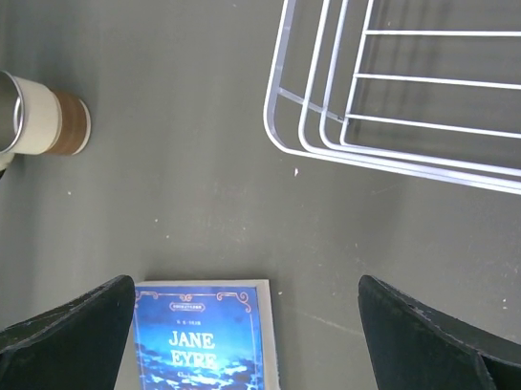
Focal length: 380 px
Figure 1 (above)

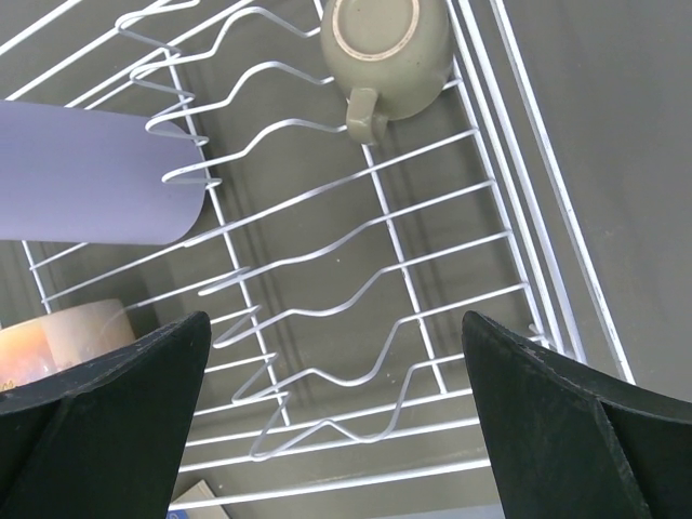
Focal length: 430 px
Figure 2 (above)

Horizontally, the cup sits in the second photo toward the left.
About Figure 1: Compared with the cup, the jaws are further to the right in the image.
